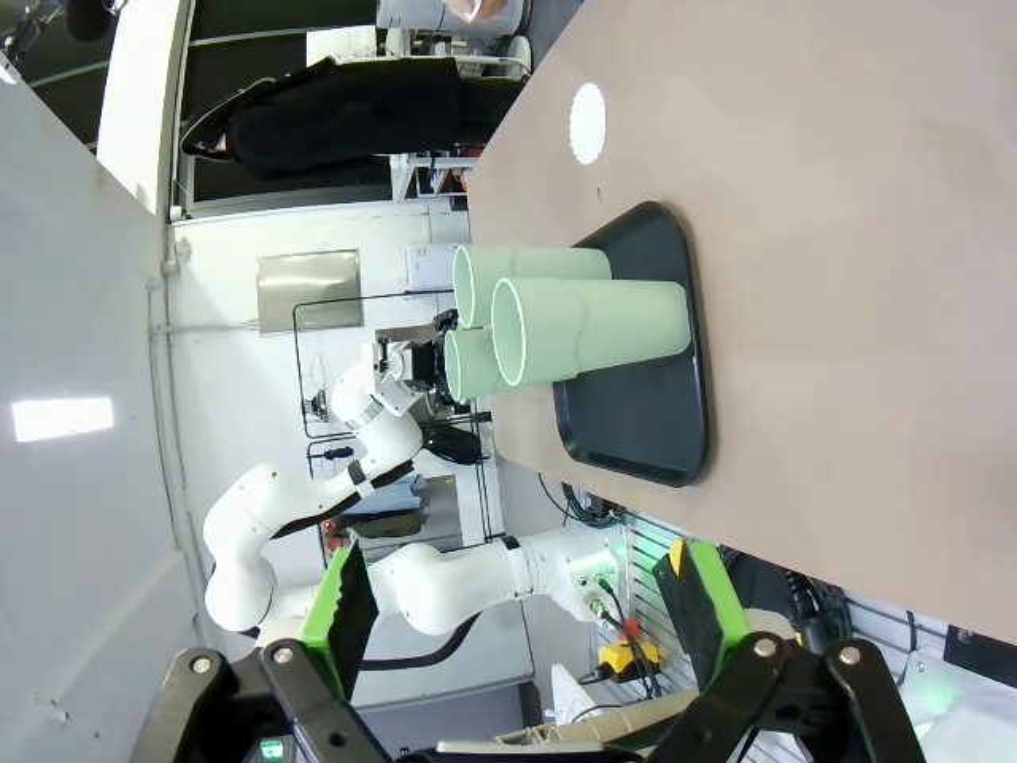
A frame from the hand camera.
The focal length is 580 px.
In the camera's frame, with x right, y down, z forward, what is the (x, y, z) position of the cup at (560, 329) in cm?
3.7, -5.1, 42.9
